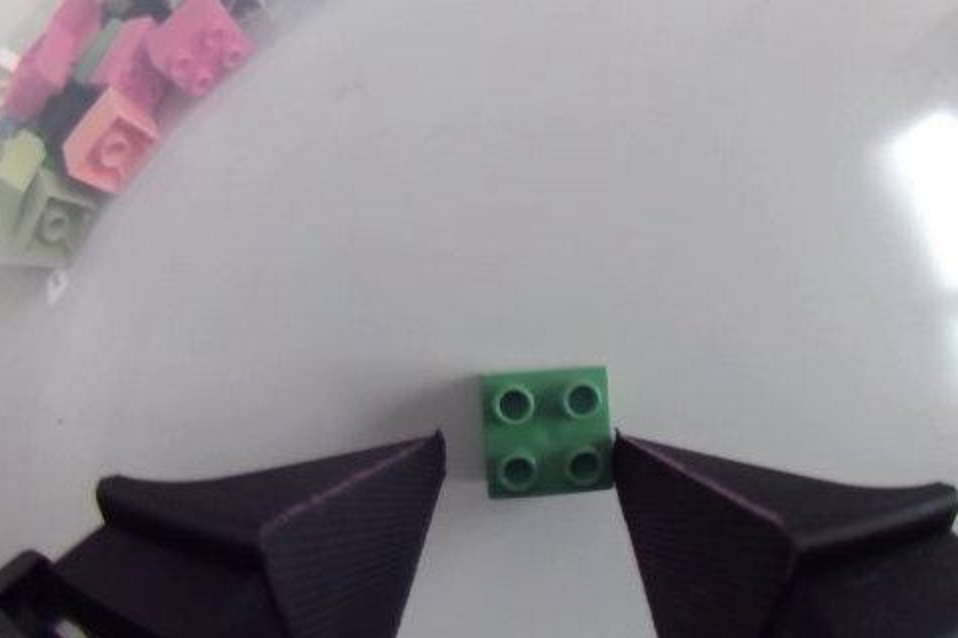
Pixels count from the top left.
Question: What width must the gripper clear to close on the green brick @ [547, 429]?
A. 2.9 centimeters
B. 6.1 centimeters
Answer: A

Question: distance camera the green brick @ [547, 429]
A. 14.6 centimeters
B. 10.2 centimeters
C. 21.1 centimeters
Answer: B

